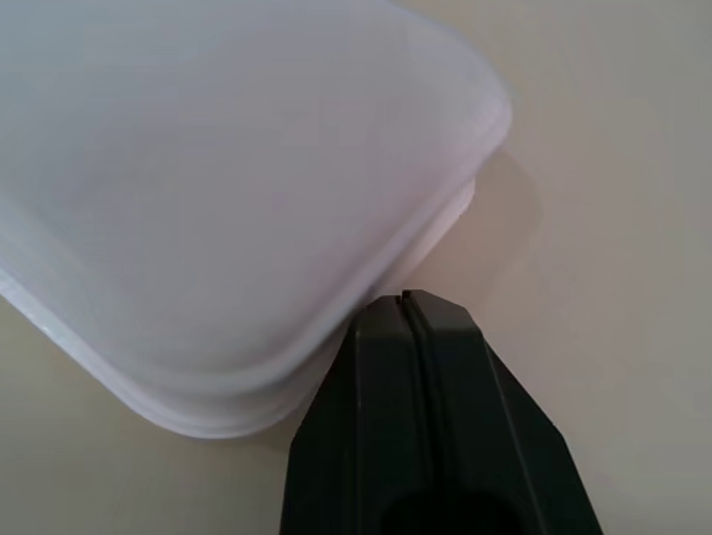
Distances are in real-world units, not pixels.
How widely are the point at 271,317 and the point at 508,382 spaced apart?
3.1 cm

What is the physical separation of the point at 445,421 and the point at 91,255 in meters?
0.051

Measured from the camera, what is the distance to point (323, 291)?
0.078 metres

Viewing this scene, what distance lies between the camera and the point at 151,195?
8.2 centimetres

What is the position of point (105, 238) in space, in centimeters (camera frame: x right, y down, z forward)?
(-3.4, -0.4, 7.9)

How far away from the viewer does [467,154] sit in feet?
0.323

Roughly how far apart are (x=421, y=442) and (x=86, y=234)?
5.3 cm

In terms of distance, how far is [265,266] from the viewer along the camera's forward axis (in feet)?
0.257

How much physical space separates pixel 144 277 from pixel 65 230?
0.045 feet

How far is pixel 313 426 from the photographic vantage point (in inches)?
2.58

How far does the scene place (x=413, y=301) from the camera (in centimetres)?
7.6

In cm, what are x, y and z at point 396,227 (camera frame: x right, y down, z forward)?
(0.6, -0.6, 8.7)

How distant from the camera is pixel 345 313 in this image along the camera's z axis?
0.263ft

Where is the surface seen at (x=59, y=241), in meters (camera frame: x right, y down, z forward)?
(-0.041, -0.004, 0.079)

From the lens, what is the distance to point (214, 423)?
0.267ft

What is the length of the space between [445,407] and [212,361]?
0.098 feet

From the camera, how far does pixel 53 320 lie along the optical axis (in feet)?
0.258

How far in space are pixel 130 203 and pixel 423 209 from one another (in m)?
0.043

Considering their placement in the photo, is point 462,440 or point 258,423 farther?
point 258,423
